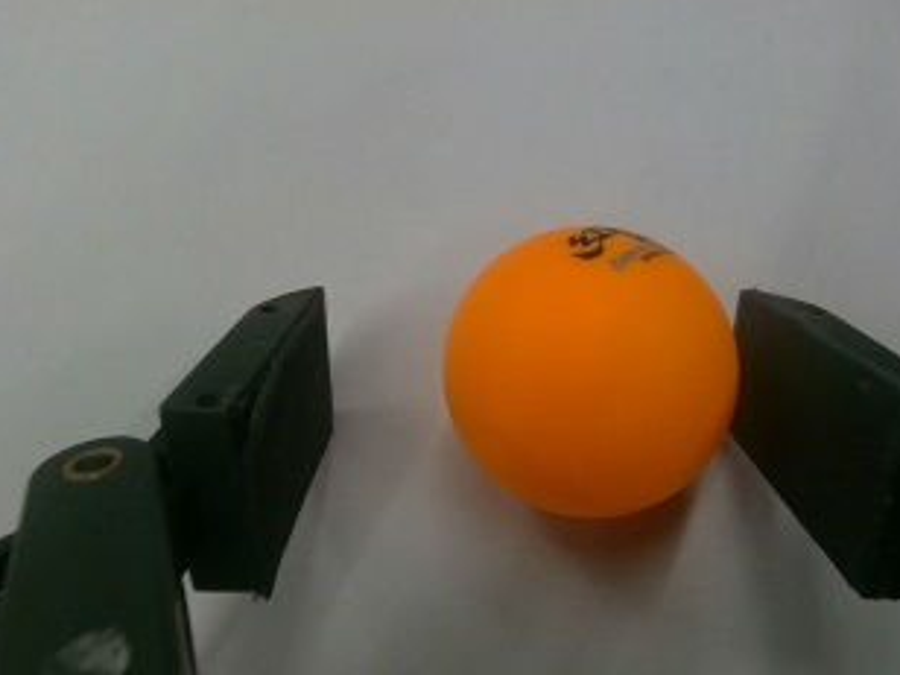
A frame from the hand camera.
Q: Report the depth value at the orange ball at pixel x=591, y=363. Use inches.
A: Its depth is about 2.9 in.
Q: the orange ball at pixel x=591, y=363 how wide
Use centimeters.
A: About 3.7 cm, judging by the image.
